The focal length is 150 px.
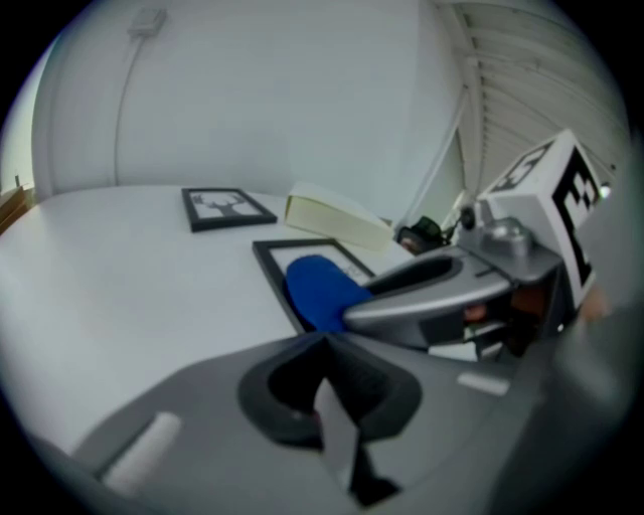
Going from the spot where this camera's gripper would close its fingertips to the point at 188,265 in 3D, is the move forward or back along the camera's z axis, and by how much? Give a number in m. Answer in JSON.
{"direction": "forward", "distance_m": 0.024}

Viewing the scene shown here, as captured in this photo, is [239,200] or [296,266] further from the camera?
[239,200]

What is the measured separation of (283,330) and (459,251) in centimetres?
15.5

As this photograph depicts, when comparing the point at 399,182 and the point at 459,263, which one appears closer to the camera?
the point at 459,263

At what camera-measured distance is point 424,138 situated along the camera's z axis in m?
0.850

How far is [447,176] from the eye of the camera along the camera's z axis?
1672 mm

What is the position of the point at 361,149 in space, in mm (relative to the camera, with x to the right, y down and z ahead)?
(194, -537, 650)

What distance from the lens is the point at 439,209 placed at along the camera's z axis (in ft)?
7.328

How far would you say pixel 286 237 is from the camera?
0.255 m

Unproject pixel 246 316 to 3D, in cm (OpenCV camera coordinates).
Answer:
(-6.6, 5.1, 11.7)

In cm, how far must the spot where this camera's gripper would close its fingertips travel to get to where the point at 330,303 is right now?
2.0

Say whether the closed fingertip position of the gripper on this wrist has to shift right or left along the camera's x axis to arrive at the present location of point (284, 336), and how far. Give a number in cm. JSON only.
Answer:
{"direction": "left", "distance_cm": 4.0}

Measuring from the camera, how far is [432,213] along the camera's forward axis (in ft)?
6.840

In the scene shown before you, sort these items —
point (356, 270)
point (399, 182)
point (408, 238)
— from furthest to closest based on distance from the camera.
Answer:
point (408, 238) → point (399, 182) → point (356, 270)

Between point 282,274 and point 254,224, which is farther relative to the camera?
point 254,224

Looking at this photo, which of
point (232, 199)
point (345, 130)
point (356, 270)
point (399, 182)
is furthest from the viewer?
point (399, 182)

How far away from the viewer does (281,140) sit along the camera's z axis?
1.472ft

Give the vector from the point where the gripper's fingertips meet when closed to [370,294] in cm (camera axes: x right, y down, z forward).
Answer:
(2.9, -2.5, 0.2)

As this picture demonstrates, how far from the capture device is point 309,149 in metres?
0.524

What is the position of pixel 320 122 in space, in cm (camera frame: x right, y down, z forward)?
(-0.9, -52.2, 47.2)

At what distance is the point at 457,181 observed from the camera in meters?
2.095

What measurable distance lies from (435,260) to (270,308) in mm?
148

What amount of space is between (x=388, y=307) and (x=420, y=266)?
6.3cm

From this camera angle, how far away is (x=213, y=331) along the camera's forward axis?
95 mm

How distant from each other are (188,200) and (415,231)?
5.076ft

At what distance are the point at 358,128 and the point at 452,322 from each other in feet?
2.671

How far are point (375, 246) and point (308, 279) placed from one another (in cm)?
25.8
